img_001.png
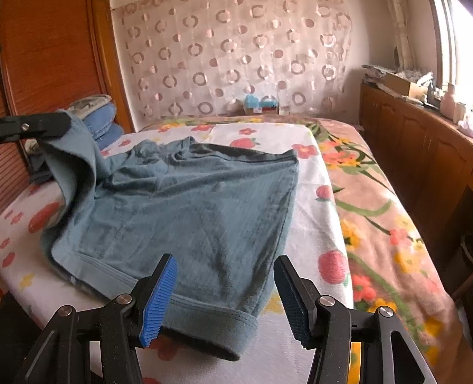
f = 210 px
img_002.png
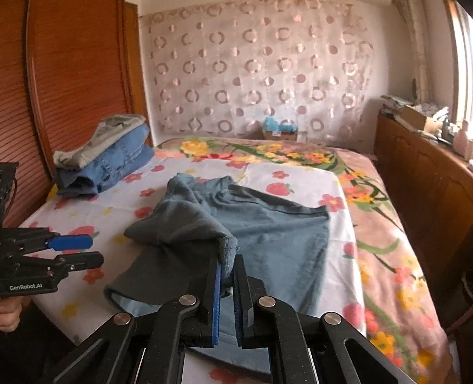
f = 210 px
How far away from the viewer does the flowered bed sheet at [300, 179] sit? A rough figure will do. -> 17 in
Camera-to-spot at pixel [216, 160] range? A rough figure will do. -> 21 in
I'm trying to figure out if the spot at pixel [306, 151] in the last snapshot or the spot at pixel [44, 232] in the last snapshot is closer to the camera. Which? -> the spot at pixel [44, 232] in the last snapshot
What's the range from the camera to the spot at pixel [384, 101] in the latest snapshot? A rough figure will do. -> 62 in
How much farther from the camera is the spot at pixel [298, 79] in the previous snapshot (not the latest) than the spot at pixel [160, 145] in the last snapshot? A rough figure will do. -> 12 in
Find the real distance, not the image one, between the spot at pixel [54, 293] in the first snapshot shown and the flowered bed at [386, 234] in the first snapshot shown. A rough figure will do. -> 27 in
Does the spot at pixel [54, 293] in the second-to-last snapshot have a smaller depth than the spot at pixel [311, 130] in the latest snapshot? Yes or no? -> yes
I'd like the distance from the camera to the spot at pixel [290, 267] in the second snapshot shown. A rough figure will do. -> 9 in
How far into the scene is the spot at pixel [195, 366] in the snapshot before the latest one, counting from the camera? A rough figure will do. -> 4 in
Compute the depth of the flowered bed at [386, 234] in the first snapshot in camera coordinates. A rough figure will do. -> 19 in
